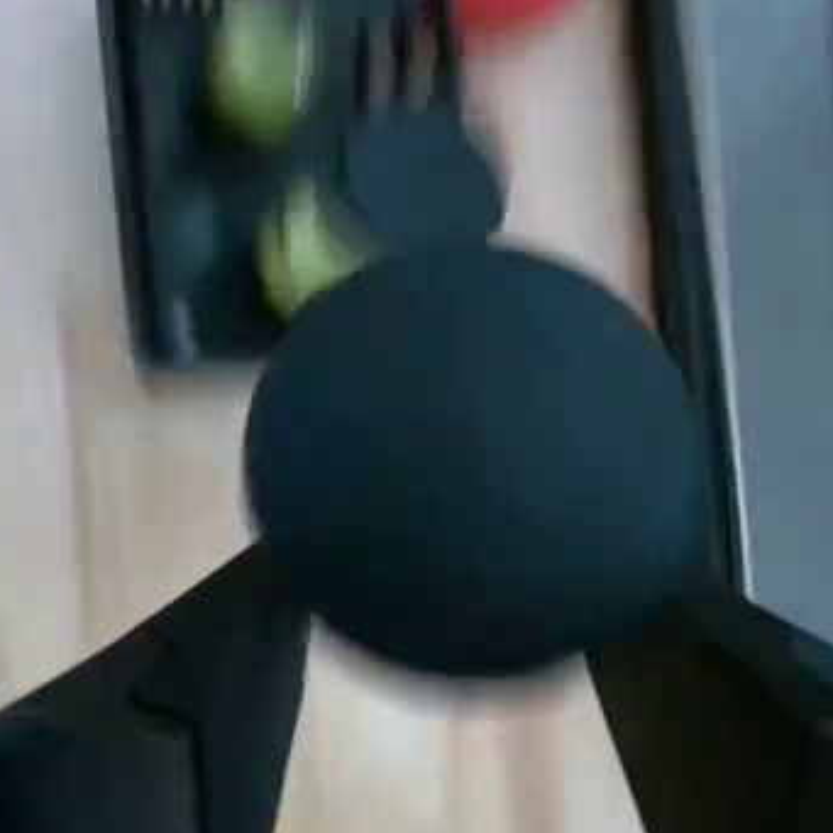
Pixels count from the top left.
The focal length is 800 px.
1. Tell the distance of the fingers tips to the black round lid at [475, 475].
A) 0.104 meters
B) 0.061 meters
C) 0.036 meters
C
